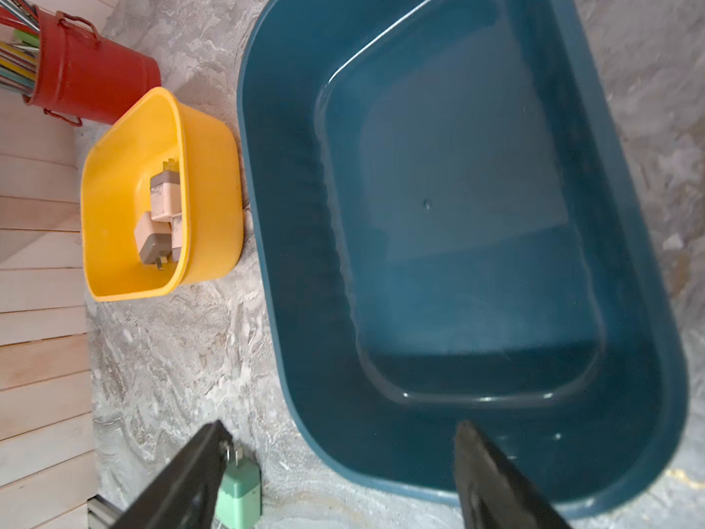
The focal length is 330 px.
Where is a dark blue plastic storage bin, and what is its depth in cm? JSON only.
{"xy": [464, 288], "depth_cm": 19.0}
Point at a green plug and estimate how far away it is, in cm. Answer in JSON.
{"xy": [238, 496], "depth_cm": 28.2}
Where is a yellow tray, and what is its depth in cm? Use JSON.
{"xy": [162, 131], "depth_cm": 34.5}
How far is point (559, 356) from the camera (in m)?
0.163
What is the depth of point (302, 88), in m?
0.236
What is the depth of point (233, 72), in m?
0.324
